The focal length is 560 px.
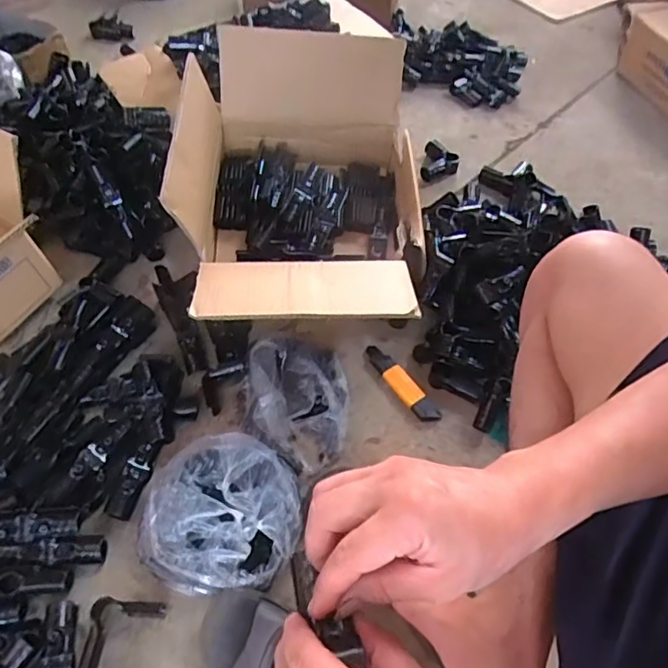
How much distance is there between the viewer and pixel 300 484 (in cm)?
75.3

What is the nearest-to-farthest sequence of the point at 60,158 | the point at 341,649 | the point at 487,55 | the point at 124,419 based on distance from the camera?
the point at 341,649 < the point at 124,419 < the point at 60,158 < the point at 487,55

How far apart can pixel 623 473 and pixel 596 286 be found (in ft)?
0.750

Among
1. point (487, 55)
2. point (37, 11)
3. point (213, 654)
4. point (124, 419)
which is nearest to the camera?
point (213, 654)

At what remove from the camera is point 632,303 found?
509 mm

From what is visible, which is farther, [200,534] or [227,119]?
[227,119]

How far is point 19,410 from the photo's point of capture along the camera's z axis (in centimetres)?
79.8

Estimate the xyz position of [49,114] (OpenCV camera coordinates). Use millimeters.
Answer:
(-554, -428, 1099)

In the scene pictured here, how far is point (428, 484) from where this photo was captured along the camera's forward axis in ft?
1.045

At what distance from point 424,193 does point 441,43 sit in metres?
0.534

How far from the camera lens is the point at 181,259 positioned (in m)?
1.018

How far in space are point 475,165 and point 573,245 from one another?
2.240ft

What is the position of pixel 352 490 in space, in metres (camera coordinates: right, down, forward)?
(0.011, 0.091, 0.328)

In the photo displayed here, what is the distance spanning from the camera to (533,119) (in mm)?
1265

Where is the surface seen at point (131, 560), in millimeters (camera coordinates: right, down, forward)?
(-259, 290, 722)

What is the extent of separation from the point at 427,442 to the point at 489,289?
0.792 feet

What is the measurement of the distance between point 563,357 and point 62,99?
3.647 feet

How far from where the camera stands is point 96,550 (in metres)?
0.711

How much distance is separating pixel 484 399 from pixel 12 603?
664 millimetres

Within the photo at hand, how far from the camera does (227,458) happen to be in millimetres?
735

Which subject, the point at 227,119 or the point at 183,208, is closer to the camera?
the point at 183,208

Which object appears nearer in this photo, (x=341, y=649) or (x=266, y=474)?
(x=341, y=649)

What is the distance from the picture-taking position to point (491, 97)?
1.297 meters
